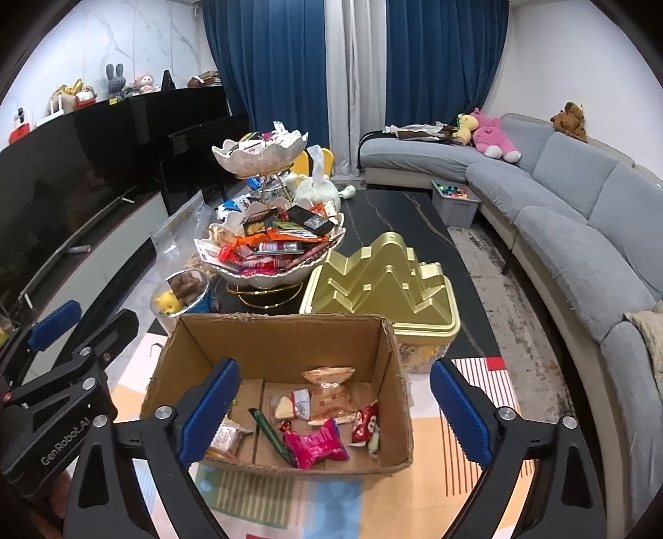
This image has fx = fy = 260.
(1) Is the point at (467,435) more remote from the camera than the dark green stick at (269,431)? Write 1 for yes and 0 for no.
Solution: 0
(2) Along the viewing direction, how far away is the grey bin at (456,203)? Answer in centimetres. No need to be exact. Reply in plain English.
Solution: 139 cm.
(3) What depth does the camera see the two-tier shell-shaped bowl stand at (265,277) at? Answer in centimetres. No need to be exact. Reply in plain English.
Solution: I'd estimate 38 cm.
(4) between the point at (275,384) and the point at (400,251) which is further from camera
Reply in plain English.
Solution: My answer is the point at (275,384).
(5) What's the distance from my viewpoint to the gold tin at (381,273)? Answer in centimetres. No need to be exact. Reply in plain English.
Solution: Looks like 29 cm.
